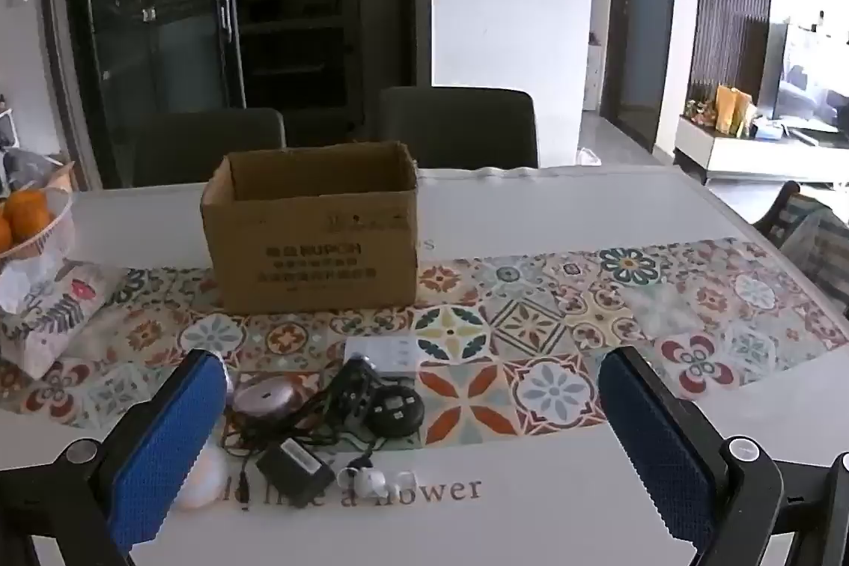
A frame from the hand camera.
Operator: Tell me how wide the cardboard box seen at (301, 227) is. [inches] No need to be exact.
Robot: I'd say 9 in.
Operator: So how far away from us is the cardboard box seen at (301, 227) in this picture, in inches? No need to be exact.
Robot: Looks like 19 in.
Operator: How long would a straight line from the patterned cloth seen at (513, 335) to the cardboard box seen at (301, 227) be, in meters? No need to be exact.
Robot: About 0.26 m, straight-line.
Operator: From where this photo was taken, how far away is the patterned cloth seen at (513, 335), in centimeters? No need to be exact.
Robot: About 50 cm from the camera.
